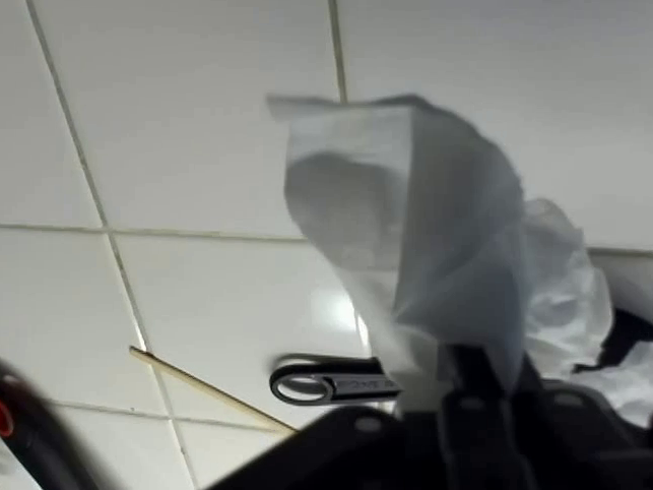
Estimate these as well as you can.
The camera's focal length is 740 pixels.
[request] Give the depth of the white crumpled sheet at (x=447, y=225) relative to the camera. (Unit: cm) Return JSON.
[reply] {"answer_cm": 15.4}
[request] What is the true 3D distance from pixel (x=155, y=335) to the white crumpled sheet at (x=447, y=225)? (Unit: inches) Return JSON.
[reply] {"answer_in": 8.8}
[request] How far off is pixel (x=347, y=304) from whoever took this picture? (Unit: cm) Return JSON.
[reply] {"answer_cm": 30.1}
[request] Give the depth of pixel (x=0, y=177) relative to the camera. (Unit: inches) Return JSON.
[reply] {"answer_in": 12.6}
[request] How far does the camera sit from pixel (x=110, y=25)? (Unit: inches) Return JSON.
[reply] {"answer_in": 10.4}
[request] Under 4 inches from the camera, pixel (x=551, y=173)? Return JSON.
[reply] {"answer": false}
